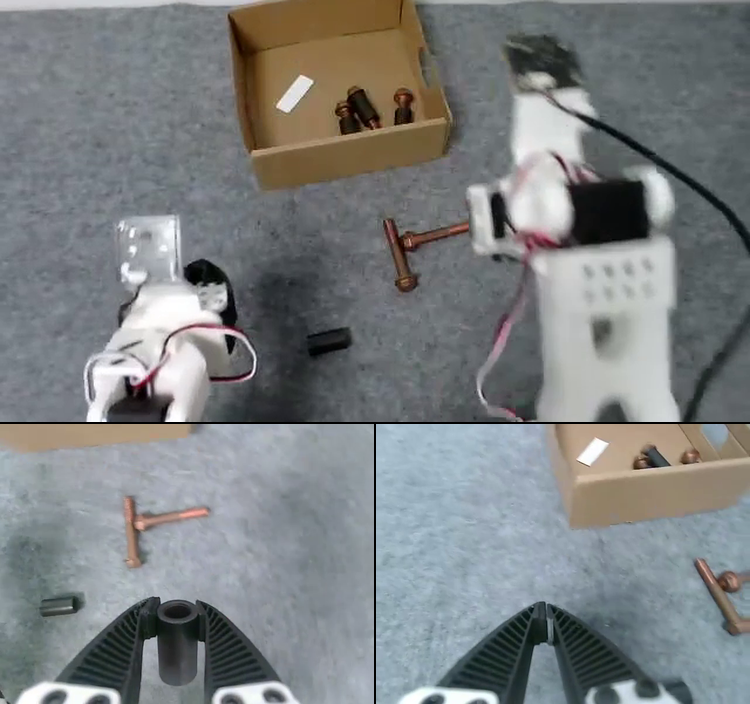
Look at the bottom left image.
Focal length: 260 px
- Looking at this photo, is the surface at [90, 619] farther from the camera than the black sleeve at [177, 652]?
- yes
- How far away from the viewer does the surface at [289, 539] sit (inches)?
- The camera is 10.9 inches from the surface at [289, 539].
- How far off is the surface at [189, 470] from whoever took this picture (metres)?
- Somewhere near 0.278 metres.
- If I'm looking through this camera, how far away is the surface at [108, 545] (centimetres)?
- That's 28.0 centimetres.
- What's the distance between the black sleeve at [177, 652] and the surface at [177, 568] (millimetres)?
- Around 161 millimetres.
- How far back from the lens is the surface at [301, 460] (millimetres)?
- 276 millimetres or so.
